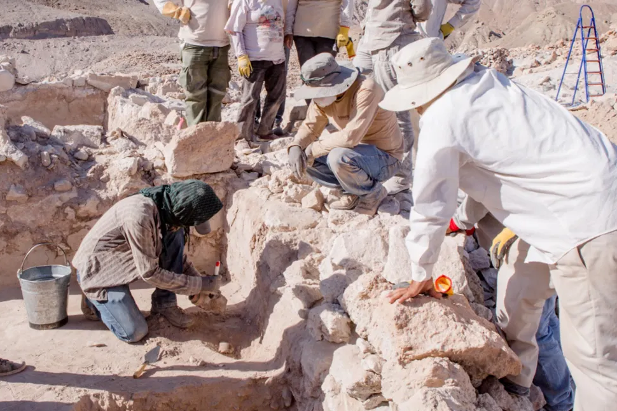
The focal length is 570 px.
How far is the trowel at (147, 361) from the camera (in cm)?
364.3
